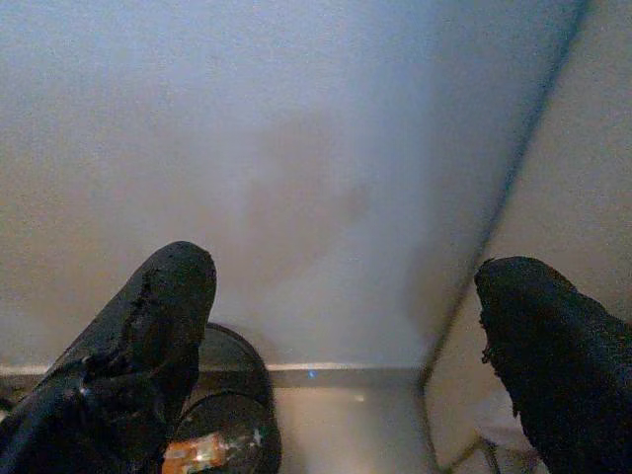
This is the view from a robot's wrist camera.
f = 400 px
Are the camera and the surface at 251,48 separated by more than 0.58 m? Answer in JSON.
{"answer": false}
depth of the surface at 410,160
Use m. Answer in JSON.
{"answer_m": 0.380}
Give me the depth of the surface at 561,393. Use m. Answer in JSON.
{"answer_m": 0.070}
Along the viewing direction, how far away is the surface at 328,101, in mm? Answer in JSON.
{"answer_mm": 333}
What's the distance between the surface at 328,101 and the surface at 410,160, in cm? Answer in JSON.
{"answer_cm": 10.1}
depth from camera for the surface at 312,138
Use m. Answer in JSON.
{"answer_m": 0.363}
